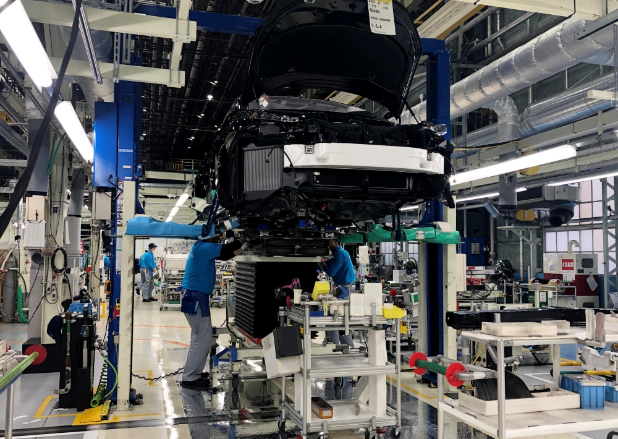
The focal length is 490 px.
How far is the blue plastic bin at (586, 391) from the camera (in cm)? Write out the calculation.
Edges: (560, 386), (605, 386)
Real size: about 27.9 cm
Apparent size = 605 - 560 = 45 px
Depth = focal length * real size / apparent size = 490 * 27.9 / 45 = 303.8 cm
